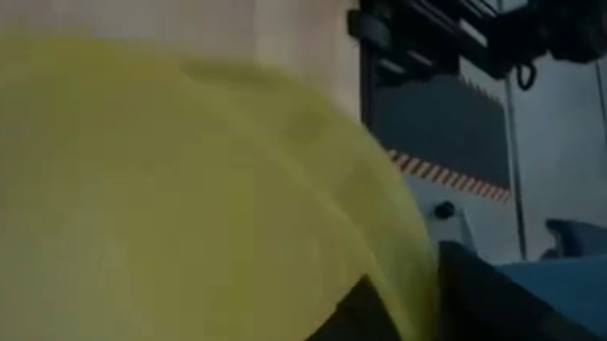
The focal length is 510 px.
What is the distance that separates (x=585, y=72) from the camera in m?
3.078

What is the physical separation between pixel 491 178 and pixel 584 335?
207.2 cm

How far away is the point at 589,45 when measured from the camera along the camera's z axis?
53.3 centimetres

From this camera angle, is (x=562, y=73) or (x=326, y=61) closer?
(x=326, y=61)

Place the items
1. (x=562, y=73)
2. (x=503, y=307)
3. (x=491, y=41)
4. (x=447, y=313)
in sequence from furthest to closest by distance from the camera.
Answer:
(x=562, y=73) > (x=491, y=41) > (x=447, y=313) > (x=503, y=307)

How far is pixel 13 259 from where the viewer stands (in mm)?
229

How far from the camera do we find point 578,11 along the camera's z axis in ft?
1.741

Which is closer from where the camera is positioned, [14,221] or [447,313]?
[447,313]

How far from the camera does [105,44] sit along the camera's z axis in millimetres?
308

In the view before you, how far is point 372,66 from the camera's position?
482 millimetres

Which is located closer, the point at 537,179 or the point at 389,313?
the point at 389,313

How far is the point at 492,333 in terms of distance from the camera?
0.067 metres

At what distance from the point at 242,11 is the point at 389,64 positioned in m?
0.221

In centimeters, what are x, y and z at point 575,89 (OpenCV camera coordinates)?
(166.6, -50.1, 288.6)

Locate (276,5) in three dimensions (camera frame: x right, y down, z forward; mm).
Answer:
(-20, -130, 406)

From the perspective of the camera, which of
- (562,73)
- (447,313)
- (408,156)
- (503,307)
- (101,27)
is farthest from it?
(562,73)

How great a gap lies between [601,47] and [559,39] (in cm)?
4.8

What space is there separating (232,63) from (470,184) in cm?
167.7

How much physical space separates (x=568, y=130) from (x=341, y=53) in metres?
2.673

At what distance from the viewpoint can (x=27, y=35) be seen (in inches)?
11.08

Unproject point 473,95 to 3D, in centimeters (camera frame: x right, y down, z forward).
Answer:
(70.6, -31.1, 201.5)

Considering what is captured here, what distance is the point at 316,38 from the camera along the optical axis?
0.432 m

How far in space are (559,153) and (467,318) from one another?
280.1cm
